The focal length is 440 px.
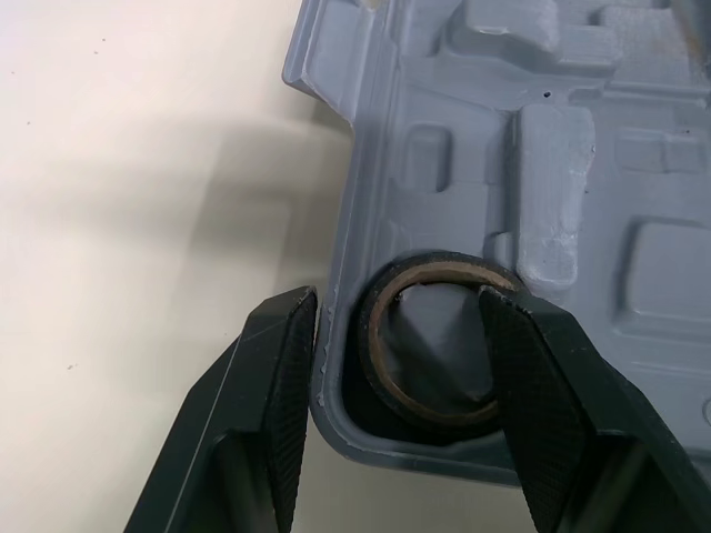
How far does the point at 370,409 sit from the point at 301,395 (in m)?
0.01

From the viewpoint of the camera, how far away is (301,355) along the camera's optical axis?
0.09 meters

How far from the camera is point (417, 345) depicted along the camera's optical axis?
9.9cm

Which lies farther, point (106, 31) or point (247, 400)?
point (106, 31)

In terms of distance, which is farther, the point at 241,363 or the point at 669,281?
the point at 669,281

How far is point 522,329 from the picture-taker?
0.09m

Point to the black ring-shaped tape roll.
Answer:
[422, 413]

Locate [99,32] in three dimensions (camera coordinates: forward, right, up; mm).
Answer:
(155, -91, 82)

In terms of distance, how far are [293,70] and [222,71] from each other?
0.165ft

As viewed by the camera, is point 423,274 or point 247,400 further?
point 423,274

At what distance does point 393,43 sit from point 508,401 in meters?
0.10

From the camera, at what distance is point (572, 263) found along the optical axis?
10.3cm

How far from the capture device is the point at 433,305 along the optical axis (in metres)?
0.10

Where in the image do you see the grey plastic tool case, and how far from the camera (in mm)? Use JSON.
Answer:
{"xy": [578, 221], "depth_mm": 106}

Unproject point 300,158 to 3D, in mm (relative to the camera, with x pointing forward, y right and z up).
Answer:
(132, -17, 32)

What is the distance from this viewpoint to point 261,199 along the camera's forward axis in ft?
0.42

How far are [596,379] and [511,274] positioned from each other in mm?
42

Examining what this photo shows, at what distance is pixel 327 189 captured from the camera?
0.421 ft

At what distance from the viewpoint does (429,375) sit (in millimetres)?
97
